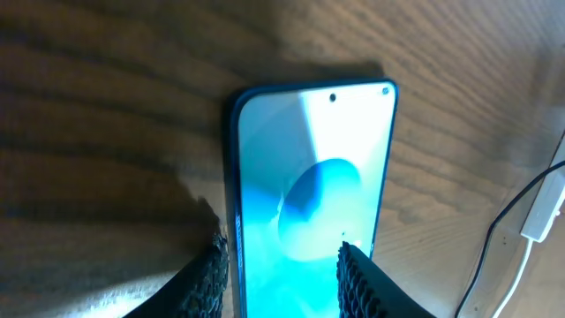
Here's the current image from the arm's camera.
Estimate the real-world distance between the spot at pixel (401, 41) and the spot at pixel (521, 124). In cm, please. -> Approx. 23.4 cm.
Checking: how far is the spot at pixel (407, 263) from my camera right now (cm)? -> Approx. 20.9 cm.
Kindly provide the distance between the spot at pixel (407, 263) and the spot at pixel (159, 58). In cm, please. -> Approx. 20.9 cm.
